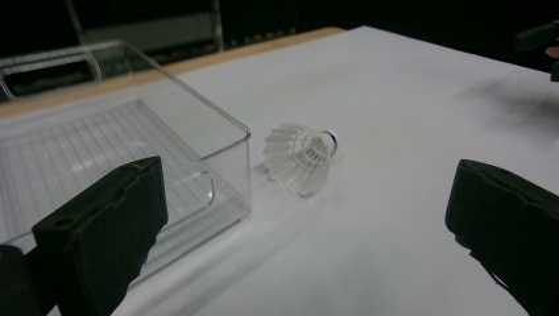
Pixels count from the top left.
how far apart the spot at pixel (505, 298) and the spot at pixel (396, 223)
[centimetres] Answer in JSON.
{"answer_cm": 8.0}
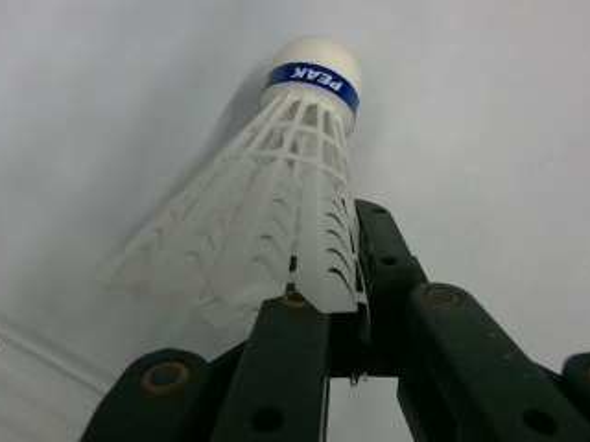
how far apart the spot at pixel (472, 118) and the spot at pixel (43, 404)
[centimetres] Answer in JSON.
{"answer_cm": 17.2}
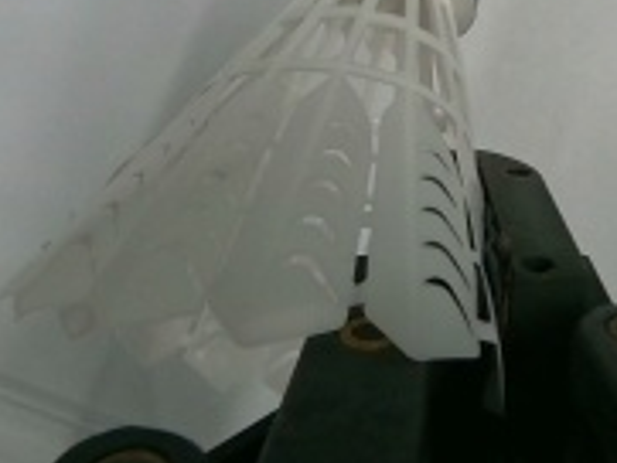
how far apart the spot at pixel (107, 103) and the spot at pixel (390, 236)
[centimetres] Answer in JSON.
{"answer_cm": 13.5}
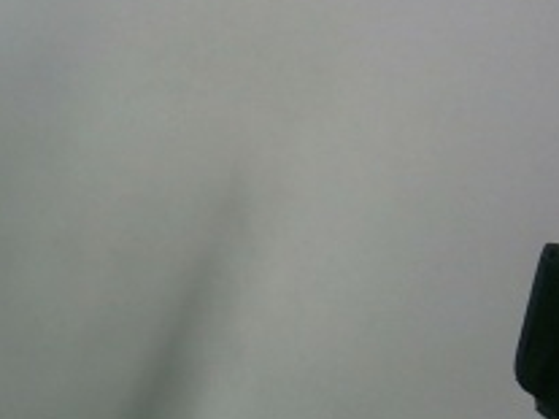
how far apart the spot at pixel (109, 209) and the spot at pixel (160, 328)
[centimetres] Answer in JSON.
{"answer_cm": 4.4}
